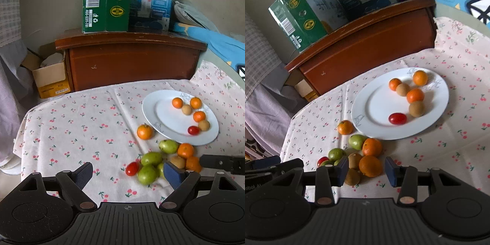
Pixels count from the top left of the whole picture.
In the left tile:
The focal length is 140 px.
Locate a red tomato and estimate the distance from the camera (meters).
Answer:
(132,168), 0.215 meters

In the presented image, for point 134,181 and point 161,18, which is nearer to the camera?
point 134,181

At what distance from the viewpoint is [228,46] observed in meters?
0.305

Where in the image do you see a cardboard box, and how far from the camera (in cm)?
(51, 79), 45.5 cm

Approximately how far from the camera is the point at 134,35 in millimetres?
318

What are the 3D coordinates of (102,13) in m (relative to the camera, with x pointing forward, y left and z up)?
(0.261, 0.052, 0.265)

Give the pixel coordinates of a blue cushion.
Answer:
(241, 62)

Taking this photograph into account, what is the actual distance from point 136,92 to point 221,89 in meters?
0.289

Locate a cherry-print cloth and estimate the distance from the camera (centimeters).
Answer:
(75,124), 30.4 centimeters

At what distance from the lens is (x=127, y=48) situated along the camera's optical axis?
0.352m

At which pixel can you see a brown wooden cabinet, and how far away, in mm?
(128, 60), 382 mm

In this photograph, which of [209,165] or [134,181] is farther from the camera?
[134,181]

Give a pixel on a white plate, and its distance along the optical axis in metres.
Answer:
(149, 111), 0.323 metres

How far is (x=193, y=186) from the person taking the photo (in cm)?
7.0

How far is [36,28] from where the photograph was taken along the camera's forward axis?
0.499m

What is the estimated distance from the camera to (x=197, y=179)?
8.0cm

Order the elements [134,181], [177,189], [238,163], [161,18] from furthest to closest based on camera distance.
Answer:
[161,18] → [134,181] → [238,163] → [177,189]

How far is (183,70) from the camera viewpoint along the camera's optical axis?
46.3 centimetres

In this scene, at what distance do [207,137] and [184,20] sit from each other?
52.6 centimetres

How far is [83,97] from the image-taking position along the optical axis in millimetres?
375

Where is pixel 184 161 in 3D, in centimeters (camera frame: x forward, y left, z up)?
(21.6, -10.5, -6.6)

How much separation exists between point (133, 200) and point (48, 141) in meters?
0.201

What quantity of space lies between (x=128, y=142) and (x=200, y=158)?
138mm
